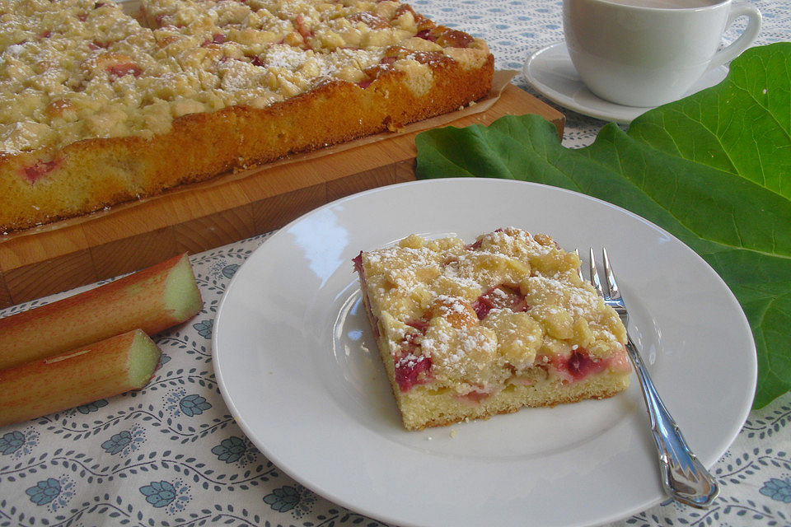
depth of the rhubarb crumble cake at (488,327)	363 millimeters.
depth of the silver fork	338 millimeters.
depth of the white saucer	604 millimeters.
width across the rhubarb crumble cake at (488,327)	78 millimeters.
